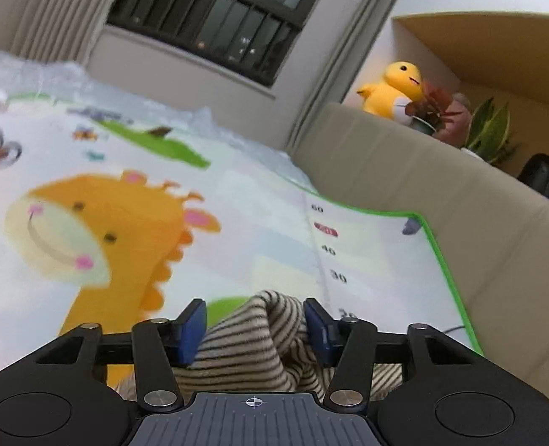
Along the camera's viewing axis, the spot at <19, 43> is 1.293 m out.
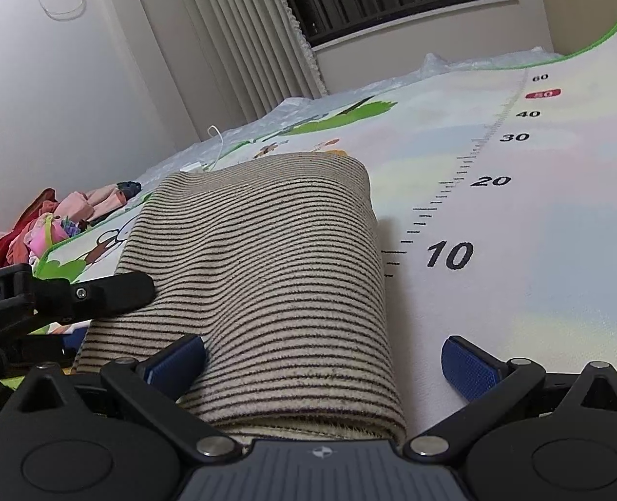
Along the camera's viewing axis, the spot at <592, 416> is 0.051 m out.
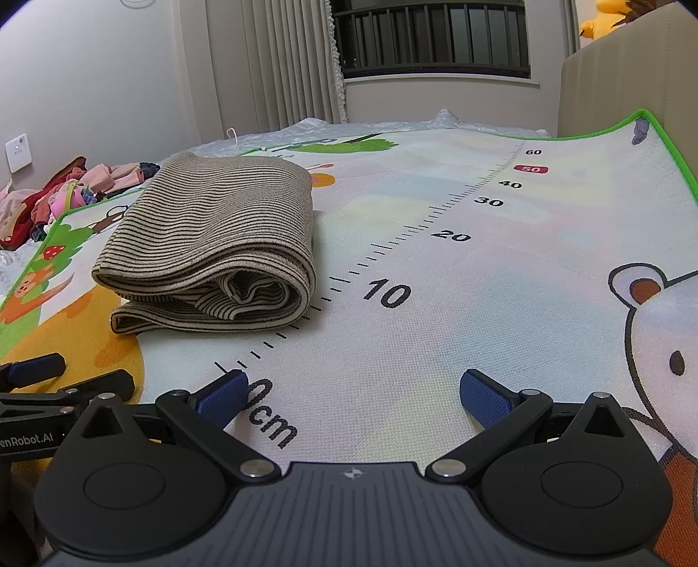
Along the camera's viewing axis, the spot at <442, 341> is 0.167 m out.
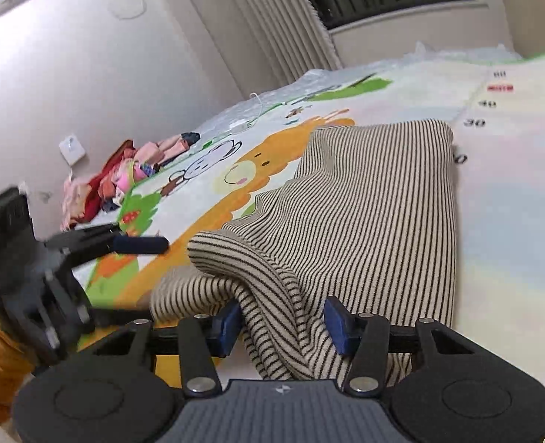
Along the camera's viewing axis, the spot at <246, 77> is 2.109 m out.
